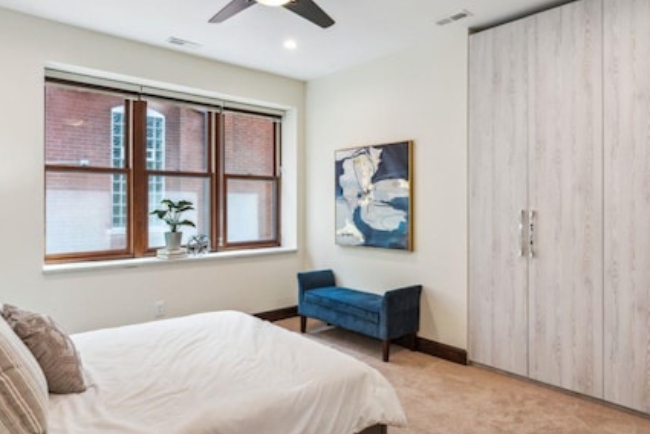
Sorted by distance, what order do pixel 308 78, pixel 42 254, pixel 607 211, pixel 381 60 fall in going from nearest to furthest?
pixel 607 211
pixel 42 254
pixel 381 60
pixel 308 78

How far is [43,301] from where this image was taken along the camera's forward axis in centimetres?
362

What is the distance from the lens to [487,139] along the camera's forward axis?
349cm

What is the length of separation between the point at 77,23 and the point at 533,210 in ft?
12.9

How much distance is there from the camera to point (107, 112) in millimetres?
4202

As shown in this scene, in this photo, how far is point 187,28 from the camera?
144 inches

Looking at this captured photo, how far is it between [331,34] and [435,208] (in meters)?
1.78

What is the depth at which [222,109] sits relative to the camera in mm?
4812

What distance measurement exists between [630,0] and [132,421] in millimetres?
3556

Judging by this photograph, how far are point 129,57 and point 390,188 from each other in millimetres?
2693

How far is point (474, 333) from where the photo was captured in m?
3.61

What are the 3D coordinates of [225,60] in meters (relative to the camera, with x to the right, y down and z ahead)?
(-1.02, -1.63, 4.52)

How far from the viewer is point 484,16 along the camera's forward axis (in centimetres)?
333

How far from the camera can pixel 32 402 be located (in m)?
1.55

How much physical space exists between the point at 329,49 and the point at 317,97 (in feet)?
3.32

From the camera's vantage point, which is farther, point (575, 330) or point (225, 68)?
point (225, 68)

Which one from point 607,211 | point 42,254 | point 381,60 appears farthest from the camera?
point 381,60

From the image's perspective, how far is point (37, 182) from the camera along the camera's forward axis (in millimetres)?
3575

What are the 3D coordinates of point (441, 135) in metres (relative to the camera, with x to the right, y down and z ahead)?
(1.04, -0.73, 3.84)

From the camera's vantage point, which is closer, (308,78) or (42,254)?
(42,254)

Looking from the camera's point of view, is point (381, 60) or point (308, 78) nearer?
point (381, 60)

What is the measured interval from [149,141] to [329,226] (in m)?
2.08

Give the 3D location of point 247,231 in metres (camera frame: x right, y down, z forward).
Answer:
(-0.91, 0.16, 5.21)
